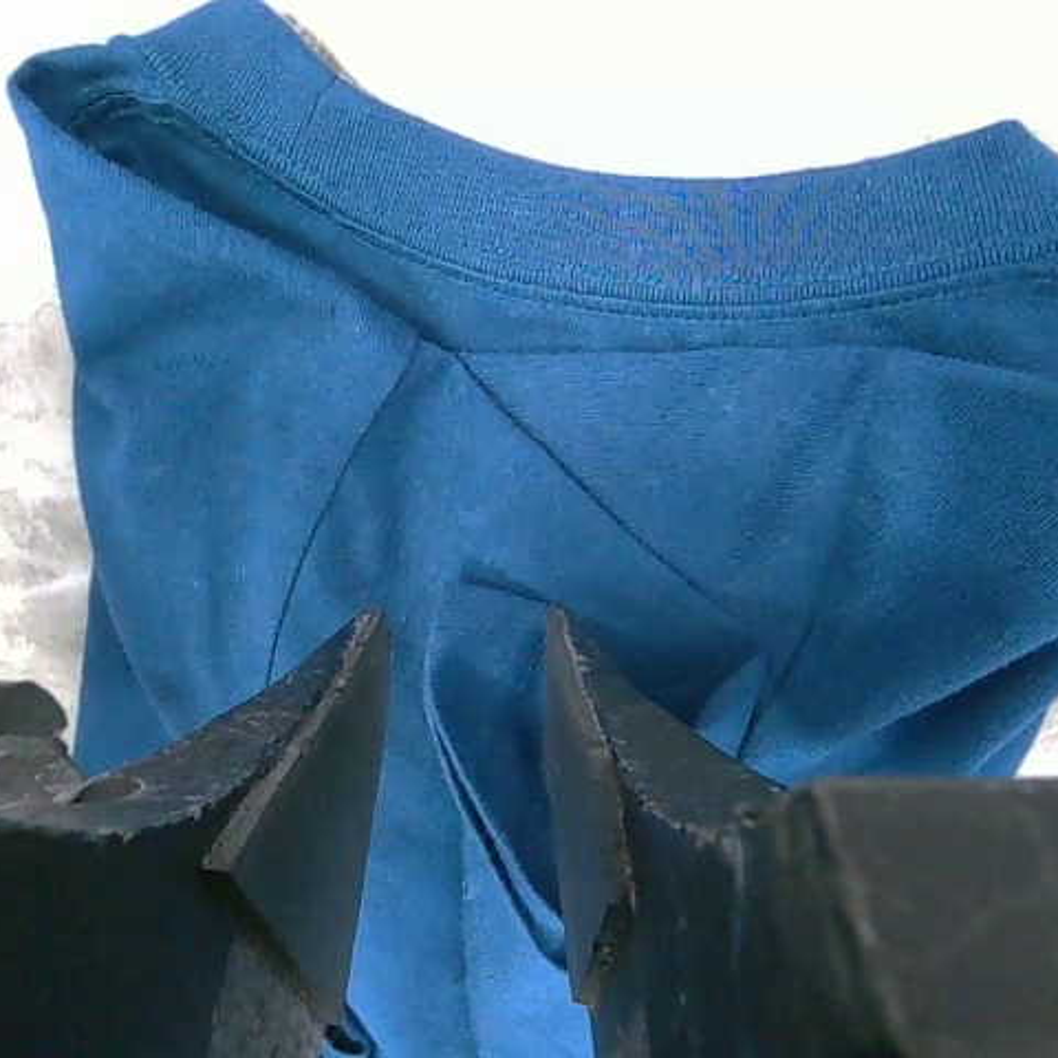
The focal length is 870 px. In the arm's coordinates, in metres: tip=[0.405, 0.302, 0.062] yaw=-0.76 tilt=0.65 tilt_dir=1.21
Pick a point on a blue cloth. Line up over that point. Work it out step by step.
Blue cloth: at (825, 435)
Spot straight below the gripper: (517, 568)
Error right in the image: about 0.058 m
Error up in the image: about 0.032 m
Image right, in the arm's axes = (cos(yaw), sin(yaw)) = (cos(-0.76), sin(-0.76)) = (0.725, -0.689)
Image up, in the arm's axes = (-sin(yaw), cos(yaw)) = (0.689, 0.725)
Move = error right * image right + error up * image up = 0.058 * (0.725, -0.689) + 0.032 * (0.689, 0.725) = (0.064, -0.017) m
Goal = tip + move = (0.405, 0.302) + (0.064, -0.017) = (0.469, 0.285) m
Distance to move = sqrt(0.064^2 + (-0.017)^2) = 0.066 m
Lined up to begin with (within 0.02 m)? 0.066 >= 0.02, so no
